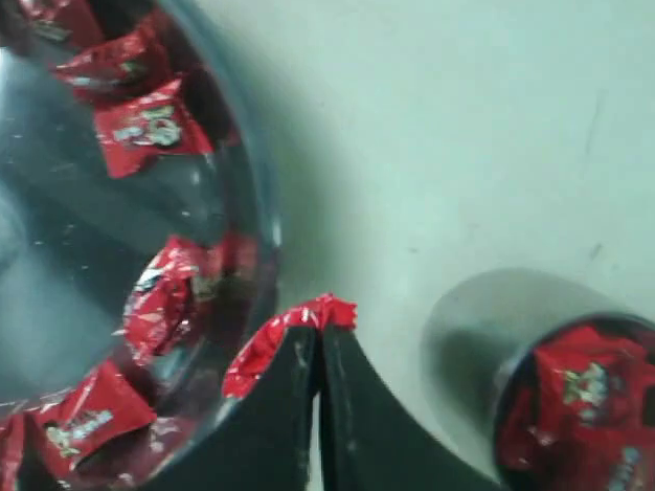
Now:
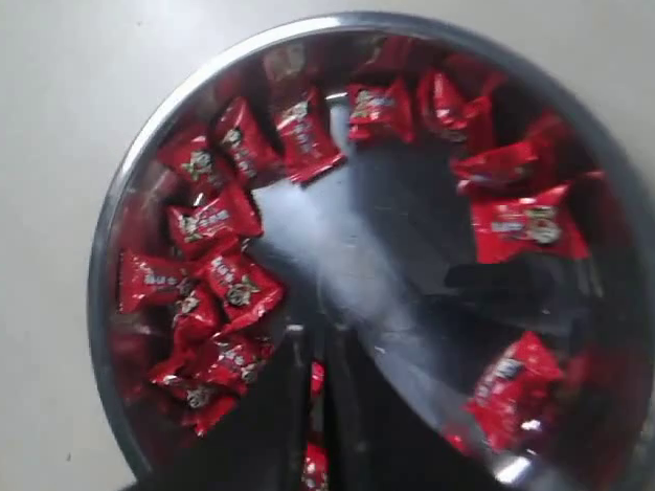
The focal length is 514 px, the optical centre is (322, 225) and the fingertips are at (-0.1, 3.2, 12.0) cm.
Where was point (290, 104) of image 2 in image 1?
out of view
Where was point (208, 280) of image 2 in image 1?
out of view
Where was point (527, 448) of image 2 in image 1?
[181, 346]
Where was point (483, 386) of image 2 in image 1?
[128, 305]
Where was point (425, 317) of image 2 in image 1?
[61, 251]
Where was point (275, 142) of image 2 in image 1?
out of view
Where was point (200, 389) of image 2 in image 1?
out of view
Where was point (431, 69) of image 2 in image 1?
out of view
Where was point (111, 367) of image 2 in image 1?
out of view
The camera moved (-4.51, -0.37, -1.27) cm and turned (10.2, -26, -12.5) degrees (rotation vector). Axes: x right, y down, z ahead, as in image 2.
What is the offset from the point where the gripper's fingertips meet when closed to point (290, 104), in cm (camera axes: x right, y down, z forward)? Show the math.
Match in image 1: out of view, so can't triangulate
Depth ≈ 24.2 cm
Right of the camera = (x - centre x) · depth / focal length = (290 - 322) · 24.2 / 514 = -1.5 cm
Down from the camera = (y - centre y) · depth / focal length = (104 - 225) · 24.2 / 514 = -5.7 cm
From the fingertips = (right, down, depth) - fingertips = (-1.5, -5.7, 24.2) - (-0.1, 3.2, 12.0) = (-1.4, -8.9, 12.2) cm
Is that point where the fingertips would close? no
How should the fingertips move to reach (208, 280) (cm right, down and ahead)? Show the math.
Match in image 1: out of view, so can't triangulate
Depth ≈ 24.4 cm
Right of the camera = (x - centre x) · depth / focal length = (208 - 322) · 24.4 / 514 = -5.4 cm
Down from the camera = (y - centre y) · depth / focal length = (280 - 225) · 24.4 / 514 = 2.6 cm
From the fingertips = (right, down, depth) - fingertips = (-5.4, 2.6, 24.4) - (-0.1, 3.2, 12.0) = (-5.3, -0.6, 12.4) cm
Is that point where the fingertips would close? no
